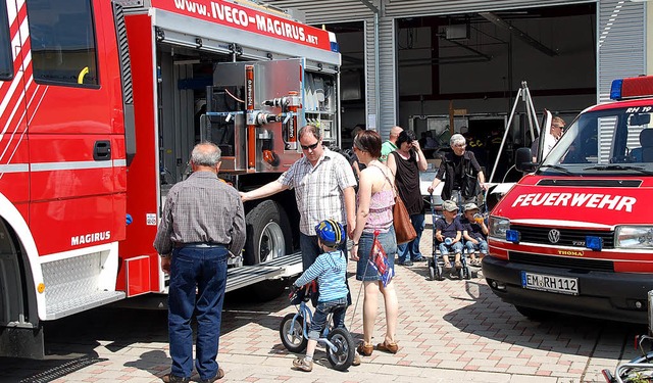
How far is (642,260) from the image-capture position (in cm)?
611

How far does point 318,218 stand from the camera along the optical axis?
21.7 feet

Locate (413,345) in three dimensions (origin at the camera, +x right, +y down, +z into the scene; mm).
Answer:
(738, 1303, 6934)

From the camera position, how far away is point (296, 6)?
17000mm

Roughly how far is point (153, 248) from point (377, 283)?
1.81 m

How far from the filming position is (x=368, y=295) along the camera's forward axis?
645cm

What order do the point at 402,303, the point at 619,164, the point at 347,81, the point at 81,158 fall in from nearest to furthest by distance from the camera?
the point at 81,158 → the point at 619,164 → the point at 402,303 → the point at 347,81

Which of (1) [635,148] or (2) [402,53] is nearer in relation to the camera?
(1) [635,148]

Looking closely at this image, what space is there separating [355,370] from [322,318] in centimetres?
48

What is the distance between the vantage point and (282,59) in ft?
27.0

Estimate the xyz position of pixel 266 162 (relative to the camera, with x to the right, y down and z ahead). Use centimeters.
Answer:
(-60, -29, 823)

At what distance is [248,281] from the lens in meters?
7.36

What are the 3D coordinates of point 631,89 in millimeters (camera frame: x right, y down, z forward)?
(2905, -973, 7820)

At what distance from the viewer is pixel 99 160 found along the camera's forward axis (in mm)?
6016

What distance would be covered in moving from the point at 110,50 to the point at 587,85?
74.0 feet

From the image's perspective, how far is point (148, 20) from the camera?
643cm

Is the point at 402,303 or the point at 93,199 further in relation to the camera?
the point at 402,303

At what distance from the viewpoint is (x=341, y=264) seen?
6.27m

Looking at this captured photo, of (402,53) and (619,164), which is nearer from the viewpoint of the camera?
(619,164)

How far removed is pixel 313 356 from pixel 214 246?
1.41 metres

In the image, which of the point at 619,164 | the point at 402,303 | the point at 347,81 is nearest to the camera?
the point at 619,164

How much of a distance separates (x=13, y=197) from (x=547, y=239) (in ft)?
13.3

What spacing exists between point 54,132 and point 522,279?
3829mm
